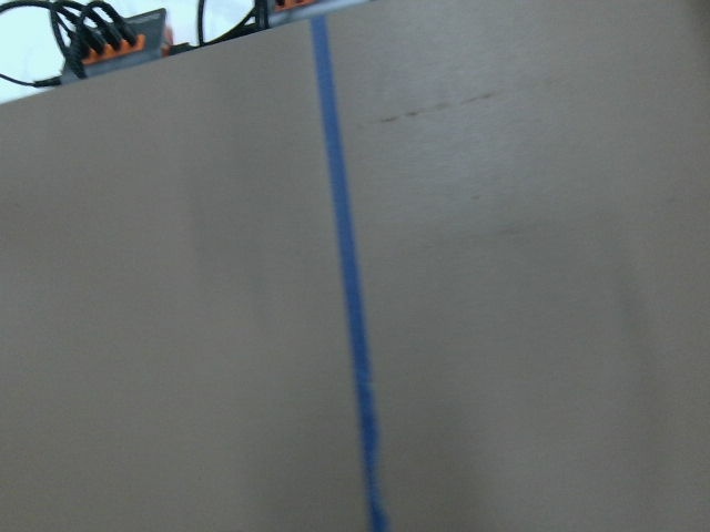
Does point 459,454 or point 255,151 sit farther from the camera?
[a] point 459,454
[b] point 255,151
b
What's the distance to point 640,157 from the camera position?
[a] 0.276 m
[b] 0.466 m
a
What distance separates point 181,319 from the camera?
[a] 0.307 m
[b] 0.516 m
a
Let me know the depth of point 169,347.
[a] 0.141 m
[b] 0.305 m
b
At what distance from the camera does point 345,293 appear?
[a] 0.158 m
[b] 0.293 m
b
How far does the camera sit from point 450,457?
[a] 0.409 m
[b] 0.942 m
[c] 0.621 m
[d] 0.270 m
d
